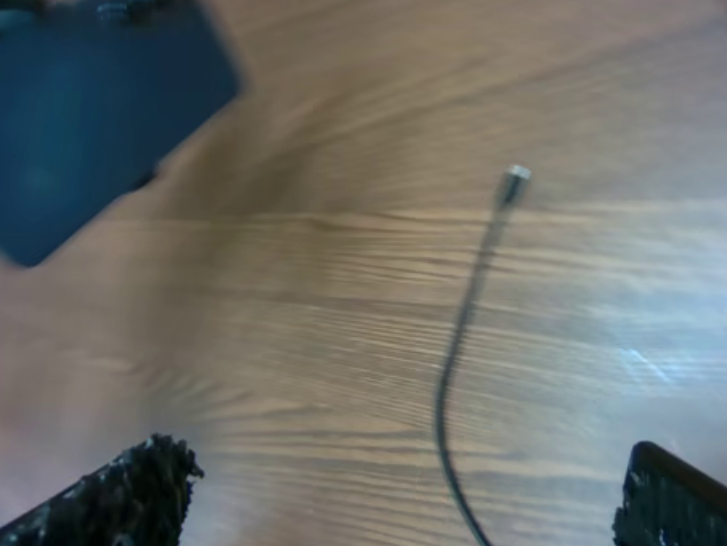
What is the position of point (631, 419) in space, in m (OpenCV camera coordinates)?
(0.157, 0.086, 0.289)

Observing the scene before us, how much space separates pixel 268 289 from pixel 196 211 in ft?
0.488

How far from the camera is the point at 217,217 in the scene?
0.550m

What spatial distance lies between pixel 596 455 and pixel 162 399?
42.4 centimetres

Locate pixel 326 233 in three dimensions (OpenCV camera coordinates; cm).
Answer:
(-3.1, -3.4, 45.7)

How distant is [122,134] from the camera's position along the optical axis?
25.5 centimetres

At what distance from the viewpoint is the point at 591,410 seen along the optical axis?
30.3 cm

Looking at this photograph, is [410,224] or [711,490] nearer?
[711,490]

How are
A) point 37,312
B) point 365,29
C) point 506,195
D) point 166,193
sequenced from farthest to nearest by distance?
1. point 37,312
2. point 166,193
3. point 365,29
4. point 506,195

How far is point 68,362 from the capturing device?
67.2 cm

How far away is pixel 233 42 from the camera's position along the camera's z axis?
0.591 metres

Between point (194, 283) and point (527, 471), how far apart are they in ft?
1.239

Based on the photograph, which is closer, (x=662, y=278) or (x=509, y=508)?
(x=662, y=278)

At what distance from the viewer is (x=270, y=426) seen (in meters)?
0.456

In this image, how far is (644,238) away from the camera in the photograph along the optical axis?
30.2 centimetres

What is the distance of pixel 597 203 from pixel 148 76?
26.6 cm

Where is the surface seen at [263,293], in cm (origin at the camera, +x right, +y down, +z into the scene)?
(-9.0, 1.8, 48.9)

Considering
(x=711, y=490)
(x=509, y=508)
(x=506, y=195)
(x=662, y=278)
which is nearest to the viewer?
(x=711, y=490)

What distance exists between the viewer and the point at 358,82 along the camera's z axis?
467 millimetres

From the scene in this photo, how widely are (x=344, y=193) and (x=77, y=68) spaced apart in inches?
9.53

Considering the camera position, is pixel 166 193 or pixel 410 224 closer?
pixel 410 224

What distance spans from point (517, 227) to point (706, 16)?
172 millimetres

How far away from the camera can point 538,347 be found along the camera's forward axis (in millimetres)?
329
